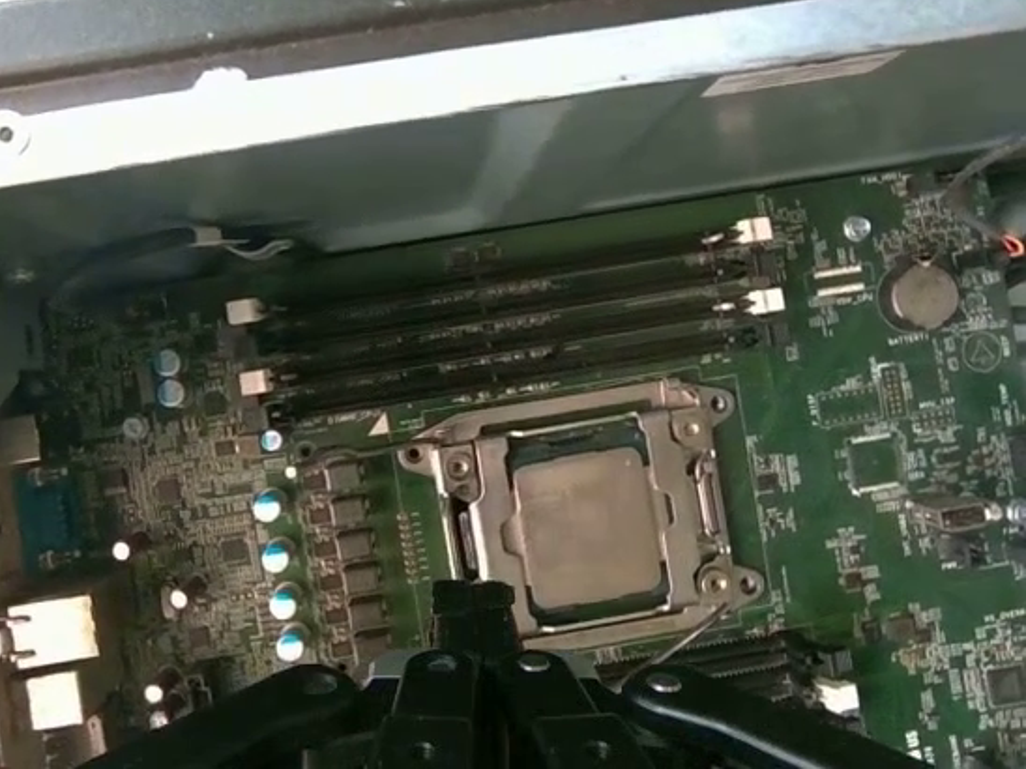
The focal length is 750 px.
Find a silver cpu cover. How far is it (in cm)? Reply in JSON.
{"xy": [607, 539], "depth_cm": 21.6}
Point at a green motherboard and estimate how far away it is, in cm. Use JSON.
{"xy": [236, 421], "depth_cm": 22.4}
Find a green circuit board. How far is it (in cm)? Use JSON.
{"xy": [869, 414], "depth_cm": 22.7}
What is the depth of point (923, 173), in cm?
22.8
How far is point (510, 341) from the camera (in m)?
0.224
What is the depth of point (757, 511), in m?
0.225
